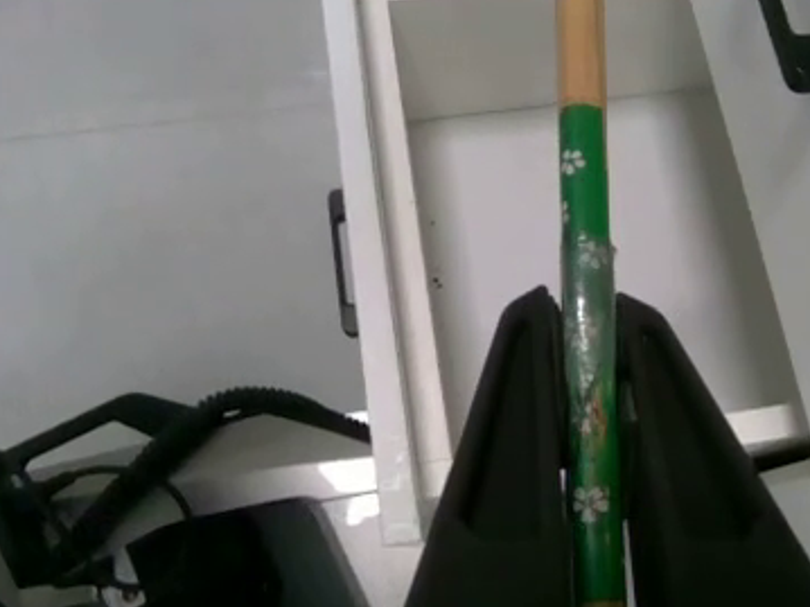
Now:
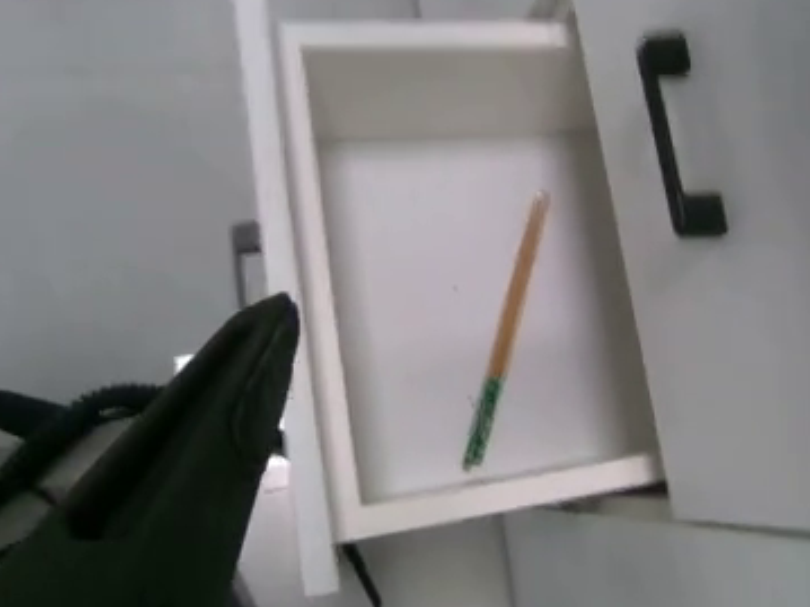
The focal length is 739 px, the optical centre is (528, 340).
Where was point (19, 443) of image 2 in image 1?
[149, 441]
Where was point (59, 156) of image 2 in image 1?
[206, 192]
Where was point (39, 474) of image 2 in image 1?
[169, 471]
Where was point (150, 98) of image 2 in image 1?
[285, 132]
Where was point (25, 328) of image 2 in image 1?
[174, 350]
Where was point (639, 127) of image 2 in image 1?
[745, 11]
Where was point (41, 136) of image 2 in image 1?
[192, 175]
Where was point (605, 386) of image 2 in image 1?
[737, 356]
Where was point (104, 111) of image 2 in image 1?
[245, 148]
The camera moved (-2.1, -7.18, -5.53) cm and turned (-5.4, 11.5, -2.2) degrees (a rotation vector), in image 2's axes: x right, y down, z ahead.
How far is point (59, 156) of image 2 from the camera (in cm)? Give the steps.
Match in image 1: (206, 192)
Lens distortion: small
Corrected for the turn = (206, 192) rotated by (5.4, -11.5, 2.2) degrees = (6, 78)
Parallax in y = 78 - 156 = -78 px
Pixels from centre = 78 - 340 = -262 px
Depth = (focal length × move down - pixels from centre × move ahead) / parallax = (739 × (-7.18) - (-262) × (-5.53)) / (-78) = (-5306.02 - 1448.86) / (-78) = -6754.88 / (-78) = 86.6 cm
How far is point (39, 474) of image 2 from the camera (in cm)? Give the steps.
Match in image 1: (169, 471)
Lens distortion: small
Corrected for the turn = (169, 471) rotated by (5.4, -11.5, 2.2) degrees = (-35, 394)
Parallax in y = 394 - 474 = -80 px
Pixels from centre = 394 - 340 = 54 px
Depth = (focal length × move down - pixels from centre × move ahead) / parallax = (739 × (-7.18) - 54 × (-5.53)) / (-80) = (-5306.02 - (-298.62)) / (-80) = -5007.4 / (-80) = 62.6 cm
